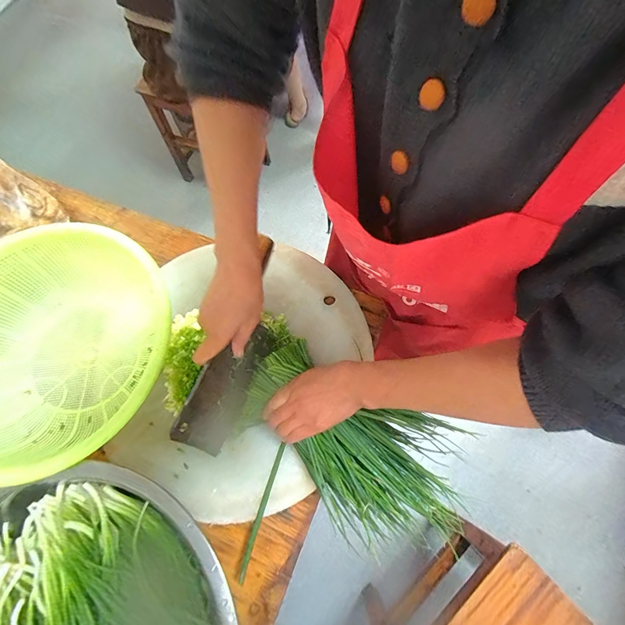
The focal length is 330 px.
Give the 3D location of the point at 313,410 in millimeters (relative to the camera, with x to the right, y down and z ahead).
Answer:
(1, 116, 386)

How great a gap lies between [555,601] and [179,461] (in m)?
0.760

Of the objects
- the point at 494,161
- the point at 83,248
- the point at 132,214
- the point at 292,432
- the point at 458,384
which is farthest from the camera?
the point at 132,214

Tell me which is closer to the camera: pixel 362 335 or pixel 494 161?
pixel 494 161

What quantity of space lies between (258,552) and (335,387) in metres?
0.250

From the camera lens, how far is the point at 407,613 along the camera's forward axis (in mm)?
806

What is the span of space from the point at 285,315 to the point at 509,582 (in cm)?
69.1

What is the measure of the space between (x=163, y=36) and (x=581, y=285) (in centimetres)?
143.2

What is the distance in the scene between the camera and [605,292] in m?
0.176

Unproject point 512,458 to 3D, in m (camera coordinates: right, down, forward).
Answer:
(0.671, 0.490, 1.100)

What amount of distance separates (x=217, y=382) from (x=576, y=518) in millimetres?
1344

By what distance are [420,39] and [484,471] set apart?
127.0 centimetres

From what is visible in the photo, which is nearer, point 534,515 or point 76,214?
point 76,214

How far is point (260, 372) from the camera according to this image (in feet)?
1.446

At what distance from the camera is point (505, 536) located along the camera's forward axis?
3.513ft

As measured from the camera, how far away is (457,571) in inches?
31.59

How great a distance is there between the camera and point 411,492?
39.7cm

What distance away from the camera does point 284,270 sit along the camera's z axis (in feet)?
1.749

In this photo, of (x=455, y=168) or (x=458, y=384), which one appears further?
(x=458, y=384)

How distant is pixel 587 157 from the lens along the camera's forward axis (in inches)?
5.24

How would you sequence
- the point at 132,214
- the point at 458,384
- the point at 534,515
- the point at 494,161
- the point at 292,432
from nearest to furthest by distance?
the point at 494,161 < the point at 458,384 < the point at 292,432 < the point at 132,214 < the point at 534,515

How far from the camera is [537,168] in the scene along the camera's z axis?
0.152m

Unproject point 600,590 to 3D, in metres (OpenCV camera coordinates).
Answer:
(0.907, 0.877, 1.033)
